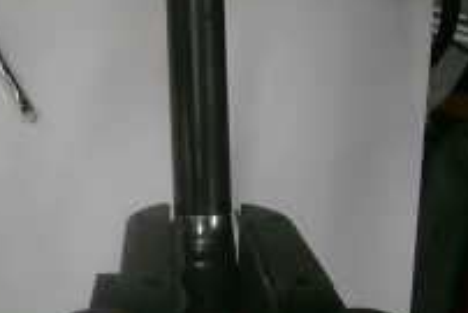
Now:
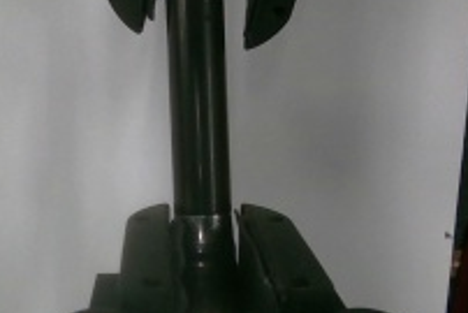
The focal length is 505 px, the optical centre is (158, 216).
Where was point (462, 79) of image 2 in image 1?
[412, 229]
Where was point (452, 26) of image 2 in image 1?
[403, 190]
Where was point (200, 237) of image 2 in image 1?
moved
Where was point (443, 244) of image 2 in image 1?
out of view
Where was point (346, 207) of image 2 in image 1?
out of view
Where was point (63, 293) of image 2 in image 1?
out of view
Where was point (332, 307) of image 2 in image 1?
on the gripper
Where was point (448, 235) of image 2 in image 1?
out of view
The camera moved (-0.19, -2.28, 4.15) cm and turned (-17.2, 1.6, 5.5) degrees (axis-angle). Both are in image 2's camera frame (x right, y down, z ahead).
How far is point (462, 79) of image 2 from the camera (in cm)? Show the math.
Same point in image 1: (412, 229)
Lens distortion: small
Without the rotation = (412, 229) rotated by (17.2, -1.6, -5.5) degrees = (398, 50)
Parallax in x = 398 - 462 = -64 px
Pixels from centre = 398 - 158 = 240 px
Depth = (focal length · move right - pixels from centre · move ahead) / parallax = (505 · (-0.19) - 240 · 4.15) / (-64) = (-95.95 - 996) / (-64) = -1091.95 / (-64) = 17.1 cm
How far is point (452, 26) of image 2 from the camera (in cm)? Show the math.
Same point in image 1: (403, 190)
Lens distortion: small
Without the rotation = (403, 190) rotated by (17.2, -1.6, -5.5) degrees = (391, 7)
Parallax in x = 391 - 452 = -61 px
Pixels from centre = 391 - 158 = 233 px
Depth = (focal length · move right - pixels from centre · move ahead) / parallax = (505 · (-0.19) - 233 · 4.15) / (-61) = (-95.95 - 966.95) / (-61) = -1062.9 / (-61) = 17.4 cm
